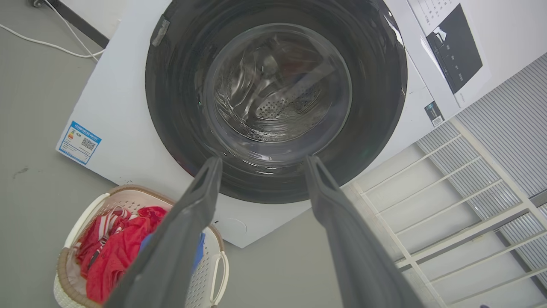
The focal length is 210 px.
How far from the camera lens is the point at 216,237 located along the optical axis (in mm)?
541

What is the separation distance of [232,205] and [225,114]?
271mm

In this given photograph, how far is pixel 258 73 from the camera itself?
0.434 metres

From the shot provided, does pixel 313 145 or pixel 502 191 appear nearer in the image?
pixel 313 145

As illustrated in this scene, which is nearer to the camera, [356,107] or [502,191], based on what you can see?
[356,107]

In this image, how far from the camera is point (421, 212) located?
1.603 m

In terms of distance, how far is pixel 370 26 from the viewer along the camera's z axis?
1.063 ft

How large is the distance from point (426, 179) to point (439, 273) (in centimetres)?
70.7

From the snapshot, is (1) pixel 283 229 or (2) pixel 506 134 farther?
(2) pixel 506 134

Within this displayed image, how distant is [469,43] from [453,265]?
69.94 inches

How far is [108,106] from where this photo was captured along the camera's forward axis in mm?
430

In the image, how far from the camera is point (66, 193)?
1.561 ft

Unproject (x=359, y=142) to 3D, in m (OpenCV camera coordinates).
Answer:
(0.188, -0.013, 0.453)

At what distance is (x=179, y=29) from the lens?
32.8cm

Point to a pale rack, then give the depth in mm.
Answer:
(449, 205), 1505 mm

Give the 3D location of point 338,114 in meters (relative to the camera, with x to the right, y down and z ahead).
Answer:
(0.143, -0.073, 0.451)

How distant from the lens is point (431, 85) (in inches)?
16.55

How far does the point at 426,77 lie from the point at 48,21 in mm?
1270

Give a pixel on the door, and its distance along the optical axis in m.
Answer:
(170,107), 0.400 m
